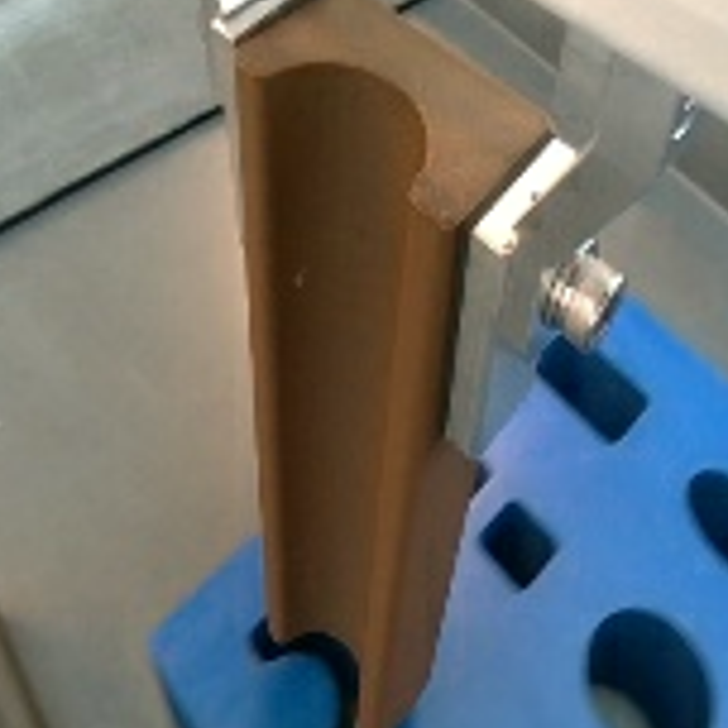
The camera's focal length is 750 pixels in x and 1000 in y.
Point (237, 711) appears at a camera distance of 23.4 centimetres.
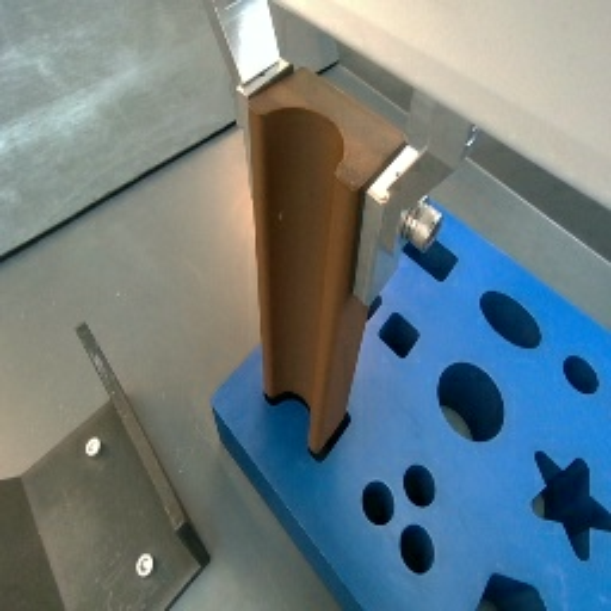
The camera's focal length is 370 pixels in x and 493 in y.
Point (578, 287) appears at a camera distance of 35.2 centimetres.
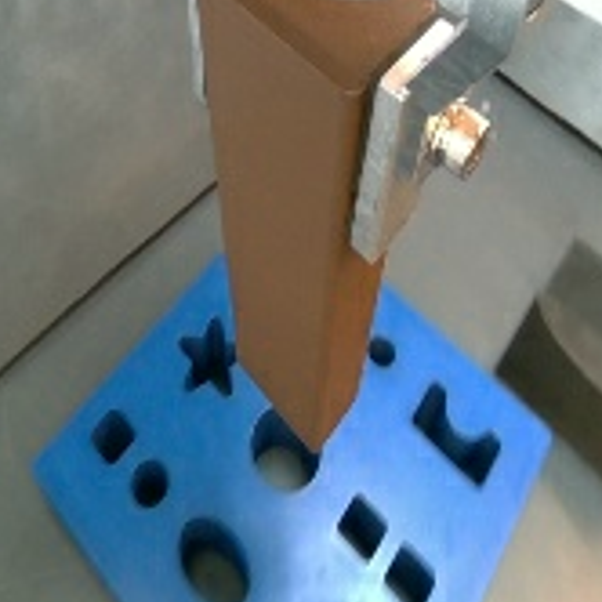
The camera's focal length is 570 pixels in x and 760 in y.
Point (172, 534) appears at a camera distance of 32.0 centimetres.
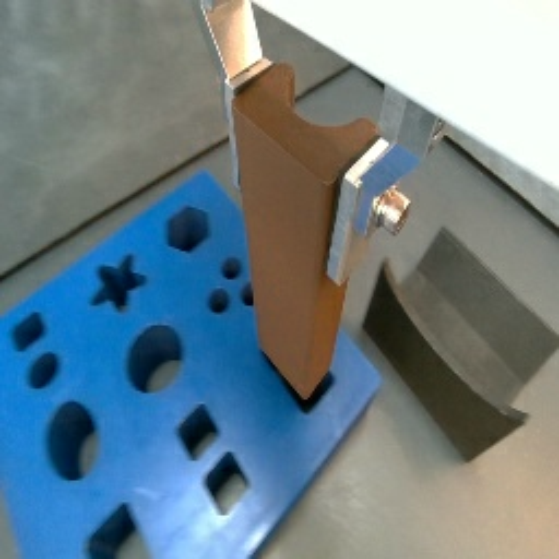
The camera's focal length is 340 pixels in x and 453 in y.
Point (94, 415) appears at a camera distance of 23.8 centimetres.
